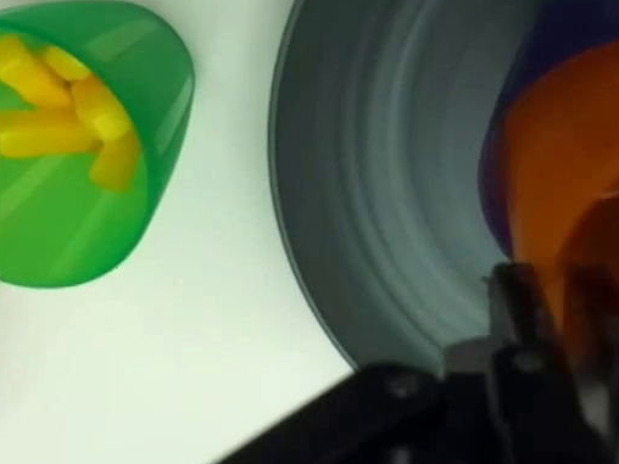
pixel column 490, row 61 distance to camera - 0.28 meters
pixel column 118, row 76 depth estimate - 0.24 meters
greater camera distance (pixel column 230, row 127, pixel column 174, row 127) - pixel column 230, row 127
